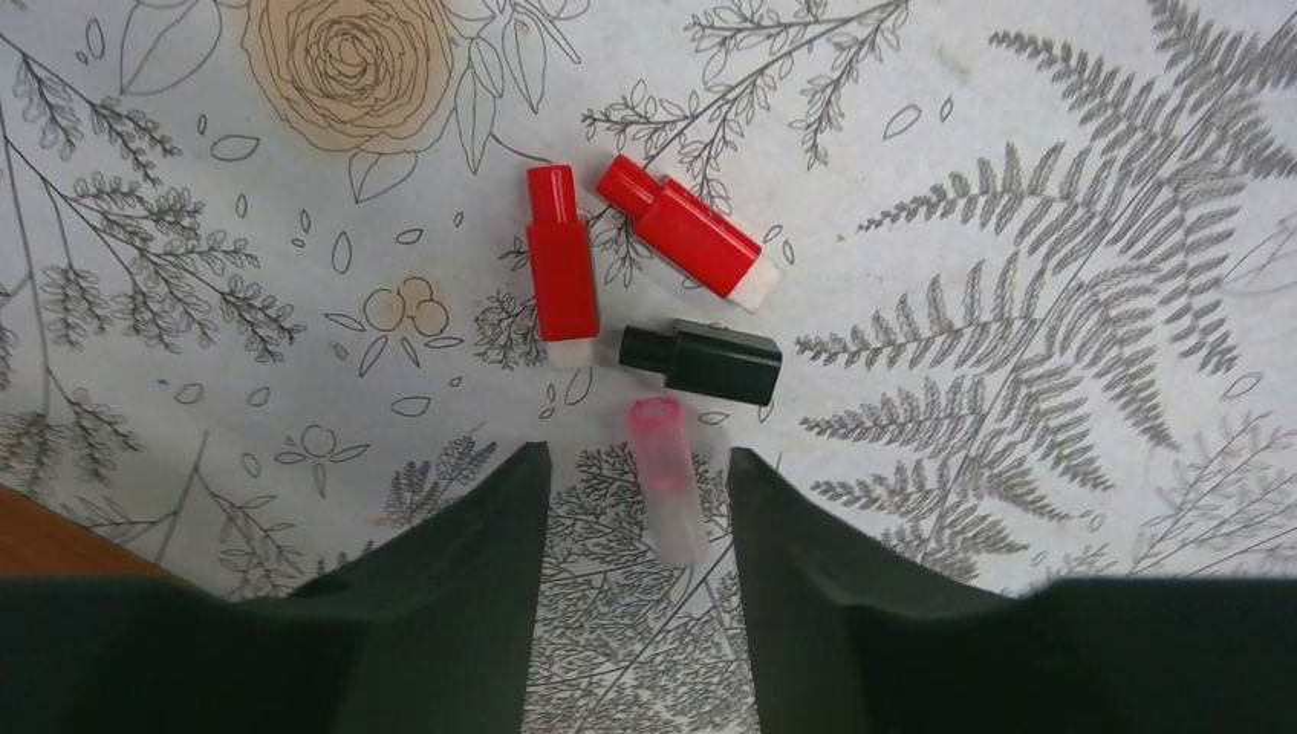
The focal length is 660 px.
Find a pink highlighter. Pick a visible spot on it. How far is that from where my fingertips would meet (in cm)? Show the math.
Where the fingertips would meet: pixel (641, 457), depth: about 14.9 cm
Pink highlighter: pixel (659, 439), depth: about 15.2 cm
Ahead = object depth - fingertip depth = 15.2 - 14.9 = 0.3 cm
Right of the fingertips: about 0.4 cm
Down from the fingertips: about -0.4 cm
Distance = sqrt(ahead^2 + right^2 + down^2) = sqrt(0.3^2 + 0.4^2 + (-0.4)^2) = 0.6 cm
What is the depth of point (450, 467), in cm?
15.6
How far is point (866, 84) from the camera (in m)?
0.130
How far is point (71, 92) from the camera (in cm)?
12.5
